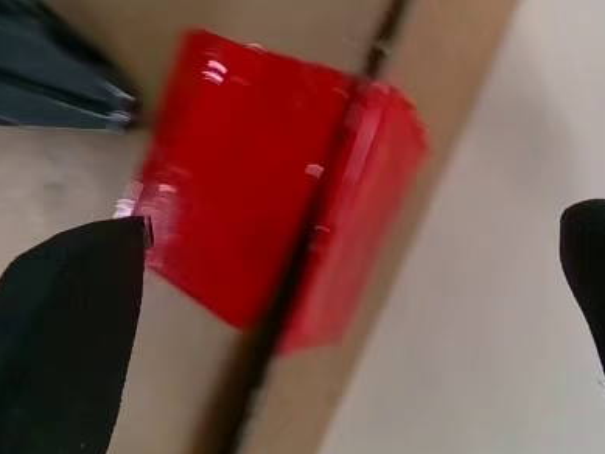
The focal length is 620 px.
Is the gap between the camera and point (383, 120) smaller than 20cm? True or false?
true
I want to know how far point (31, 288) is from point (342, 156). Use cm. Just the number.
5.4
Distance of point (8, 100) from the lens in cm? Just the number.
13.0
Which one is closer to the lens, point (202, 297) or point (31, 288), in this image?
point (31, 288)
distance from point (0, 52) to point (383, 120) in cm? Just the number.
7.9
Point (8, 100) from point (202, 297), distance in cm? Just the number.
6.1
